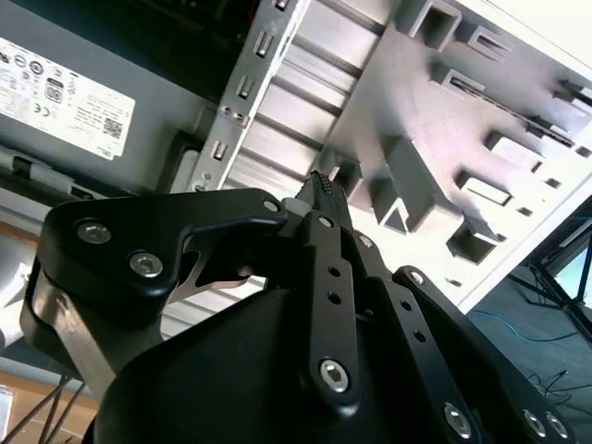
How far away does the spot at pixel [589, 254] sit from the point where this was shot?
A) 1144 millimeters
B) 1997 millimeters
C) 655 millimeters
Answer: A)
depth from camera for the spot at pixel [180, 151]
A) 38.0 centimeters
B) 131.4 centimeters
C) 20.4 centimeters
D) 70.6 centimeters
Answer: C)
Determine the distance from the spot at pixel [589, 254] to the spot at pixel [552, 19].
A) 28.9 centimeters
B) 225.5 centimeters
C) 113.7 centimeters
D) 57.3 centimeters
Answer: C)
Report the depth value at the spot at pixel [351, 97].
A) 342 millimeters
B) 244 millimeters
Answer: A)
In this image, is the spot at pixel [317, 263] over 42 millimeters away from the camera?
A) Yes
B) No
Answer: A)
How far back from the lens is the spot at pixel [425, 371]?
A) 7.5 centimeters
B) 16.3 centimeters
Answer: A)
